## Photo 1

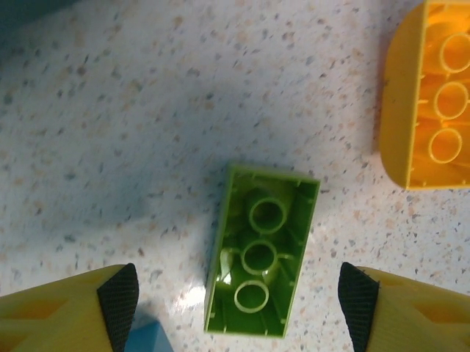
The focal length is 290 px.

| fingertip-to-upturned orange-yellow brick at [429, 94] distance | 9 cm |
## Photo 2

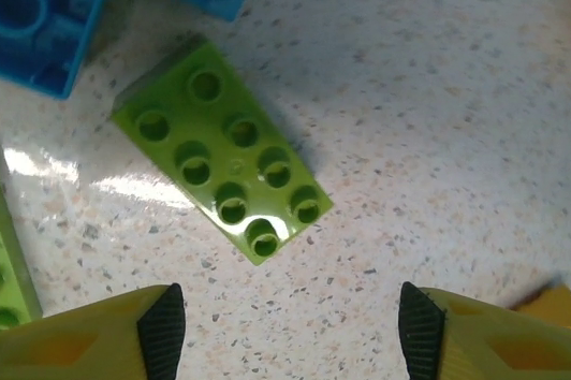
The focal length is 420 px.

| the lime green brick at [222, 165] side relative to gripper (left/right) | Left |
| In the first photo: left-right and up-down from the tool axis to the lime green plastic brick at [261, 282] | 1 cm to the right, 1 cm down |
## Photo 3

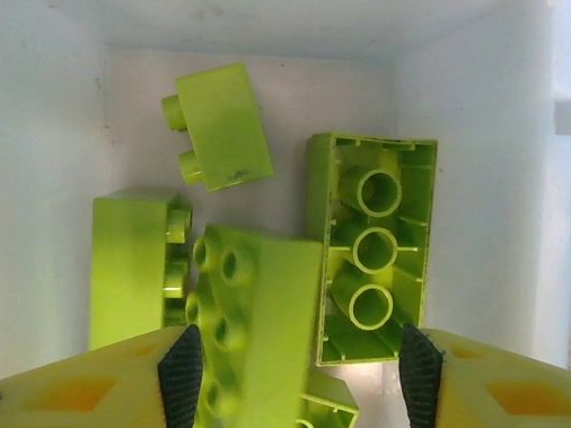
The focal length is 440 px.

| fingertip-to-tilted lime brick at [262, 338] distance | 2 cm |
